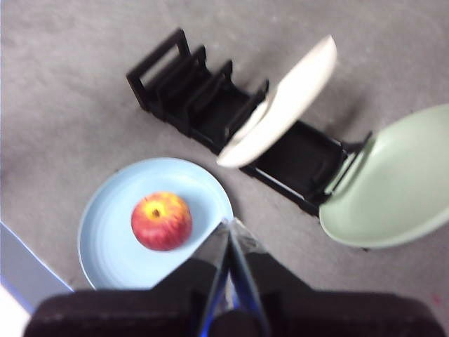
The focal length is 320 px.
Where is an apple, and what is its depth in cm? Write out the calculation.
Location: (161, 217)
Edge pixels: (131, 221), (191, 221)
Size in pixels = 191 − 131 = 60 px
Actual size ≈ 7.0 cm
Distance = focal length × actual size / size in pixels = 320 × 7.0 / 60 = 37.3 cm
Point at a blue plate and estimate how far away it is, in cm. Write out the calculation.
Location: (116, 262)
Edge pixels: (85, 273), (205, 170)
Size in pixels = √((205 − 85)² + (273 − 170)²) = 158 px
Actual size ≈ 19.6 cm
Distance = focal length × actual size / size in pixels = 320 × 19.6 / 158 = 39.7 cm
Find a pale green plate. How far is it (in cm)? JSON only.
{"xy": [390, 200], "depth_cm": 35.5}
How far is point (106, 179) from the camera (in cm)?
46.7
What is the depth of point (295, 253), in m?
0.410
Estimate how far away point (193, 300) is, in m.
0.061
